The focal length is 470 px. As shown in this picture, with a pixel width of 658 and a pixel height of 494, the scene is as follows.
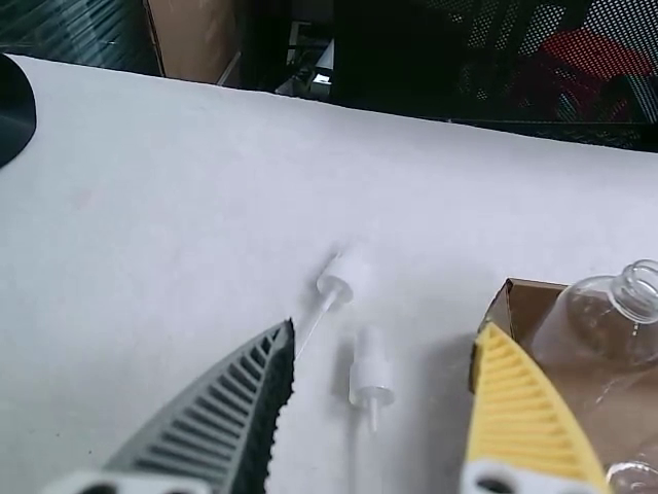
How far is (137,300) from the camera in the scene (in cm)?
25.2

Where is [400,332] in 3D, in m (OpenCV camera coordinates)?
(0.044, 0.049, 0.255)

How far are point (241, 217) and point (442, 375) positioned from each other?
0.152 meters

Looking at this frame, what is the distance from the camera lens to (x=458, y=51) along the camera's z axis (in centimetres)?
53.9

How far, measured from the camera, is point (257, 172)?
324mm

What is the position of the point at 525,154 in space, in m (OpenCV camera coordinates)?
(0.159, -0.069, 0.362)

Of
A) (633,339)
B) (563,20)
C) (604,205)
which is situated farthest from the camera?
(563,20)

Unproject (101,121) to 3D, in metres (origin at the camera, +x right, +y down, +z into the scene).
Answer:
(-0.159, -0.088, 0.341)

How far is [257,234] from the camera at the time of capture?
0.950 ft

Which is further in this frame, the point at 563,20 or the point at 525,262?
the point at 563,20

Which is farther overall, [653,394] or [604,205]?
[604,205]

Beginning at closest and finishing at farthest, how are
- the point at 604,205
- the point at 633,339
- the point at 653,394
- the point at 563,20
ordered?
the point at 633,339 < the point at 653,394 < the point at 604,205 < the point at 563,20

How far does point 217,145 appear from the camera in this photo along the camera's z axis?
33.7 cm

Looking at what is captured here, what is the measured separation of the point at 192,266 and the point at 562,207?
0.250 meters

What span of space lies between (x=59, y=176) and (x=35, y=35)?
0.379m

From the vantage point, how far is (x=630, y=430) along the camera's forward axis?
226mm

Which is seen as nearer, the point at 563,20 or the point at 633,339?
the point at 633,339

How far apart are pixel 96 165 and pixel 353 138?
0.602 feet

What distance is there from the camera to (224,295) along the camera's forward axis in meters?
0.260

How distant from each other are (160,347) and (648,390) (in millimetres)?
251

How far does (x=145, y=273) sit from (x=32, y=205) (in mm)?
90

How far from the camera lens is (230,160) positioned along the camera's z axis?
329mm

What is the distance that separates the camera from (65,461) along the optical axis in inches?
7.95
